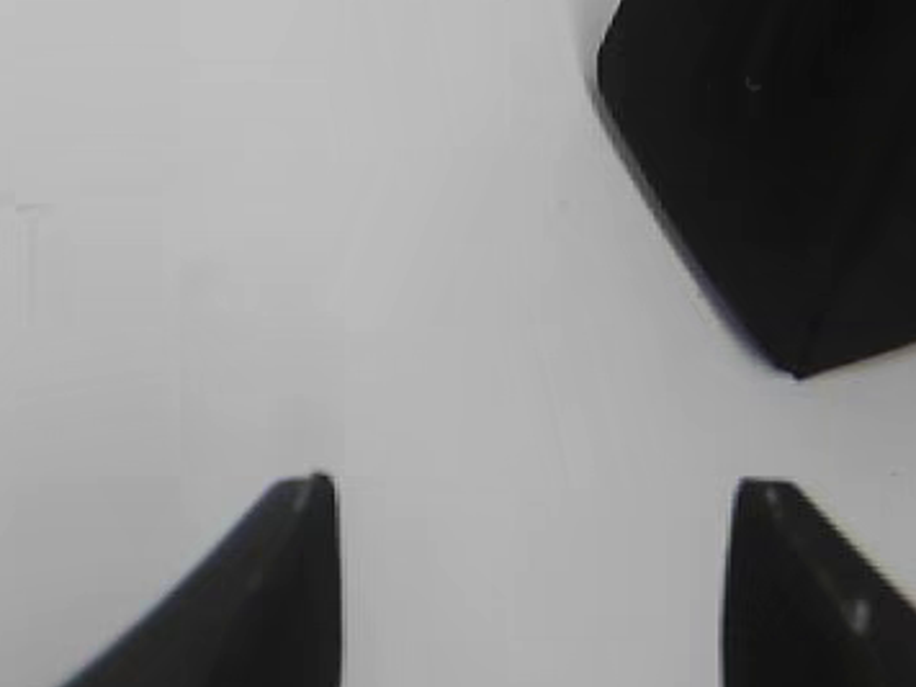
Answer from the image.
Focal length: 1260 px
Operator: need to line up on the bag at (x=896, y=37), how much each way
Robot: right: 8.9 centimetres, then up: 0.9 centimetres
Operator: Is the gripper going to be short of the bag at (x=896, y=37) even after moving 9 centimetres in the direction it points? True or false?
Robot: true
